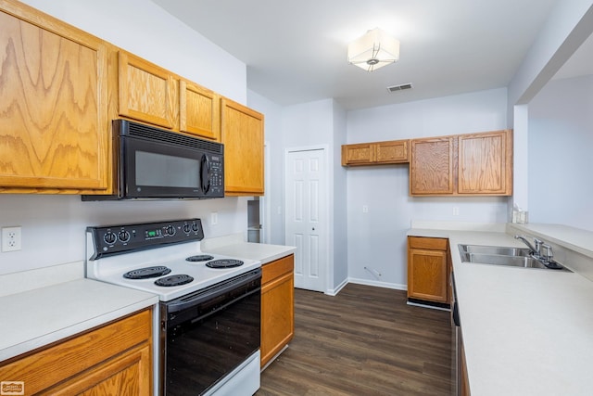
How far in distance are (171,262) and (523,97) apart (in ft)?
11.5

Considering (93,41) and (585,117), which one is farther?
(585,117)

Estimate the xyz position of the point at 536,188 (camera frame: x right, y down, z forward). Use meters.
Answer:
(2.84, -0.11, 3.44)

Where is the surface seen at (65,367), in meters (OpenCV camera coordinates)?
(-0.80, 0.59, 1.01)

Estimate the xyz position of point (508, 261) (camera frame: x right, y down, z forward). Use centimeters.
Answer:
(161, 48, 221)

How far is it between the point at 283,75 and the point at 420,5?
1505 mm

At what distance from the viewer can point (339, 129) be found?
4098 mm

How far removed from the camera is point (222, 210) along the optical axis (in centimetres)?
259

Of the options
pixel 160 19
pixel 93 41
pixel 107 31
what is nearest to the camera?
pixel 93 41

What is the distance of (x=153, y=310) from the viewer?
132cm

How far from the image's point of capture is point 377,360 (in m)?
2.33

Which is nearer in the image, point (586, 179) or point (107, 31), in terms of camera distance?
point (107, 31)

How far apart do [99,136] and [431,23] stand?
2.32m

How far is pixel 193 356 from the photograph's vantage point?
143cm

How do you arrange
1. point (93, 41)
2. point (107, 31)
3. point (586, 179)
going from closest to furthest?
1. point (93, 41)
2. point (107, 31)
3. point (586, 179)

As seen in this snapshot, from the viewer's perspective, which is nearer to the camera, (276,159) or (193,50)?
(193,50)

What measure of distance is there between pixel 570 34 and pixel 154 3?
2.61 m

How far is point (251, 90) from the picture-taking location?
3559mm

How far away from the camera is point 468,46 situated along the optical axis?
2.51 metres

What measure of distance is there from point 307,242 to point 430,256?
155 centimetres

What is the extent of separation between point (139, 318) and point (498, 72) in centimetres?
377

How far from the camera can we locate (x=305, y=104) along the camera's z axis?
4.03m

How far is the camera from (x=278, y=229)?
419 cm
